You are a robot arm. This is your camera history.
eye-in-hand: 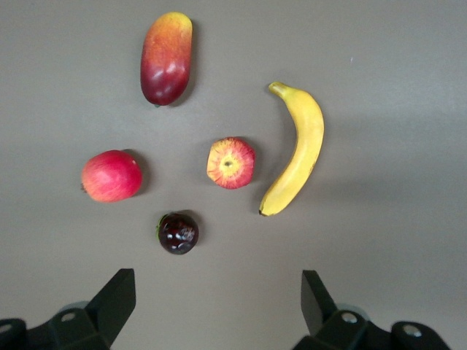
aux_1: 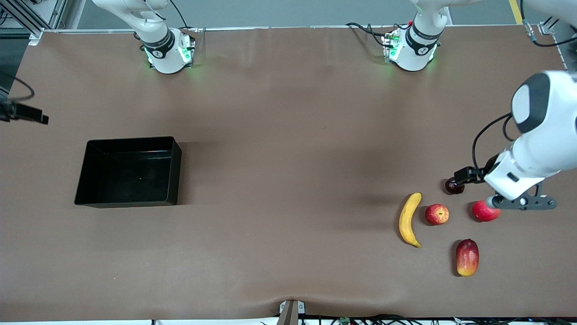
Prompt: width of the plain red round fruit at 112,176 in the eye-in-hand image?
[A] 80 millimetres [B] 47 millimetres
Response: [A]

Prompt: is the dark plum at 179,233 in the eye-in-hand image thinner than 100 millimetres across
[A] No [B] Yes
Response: [B]

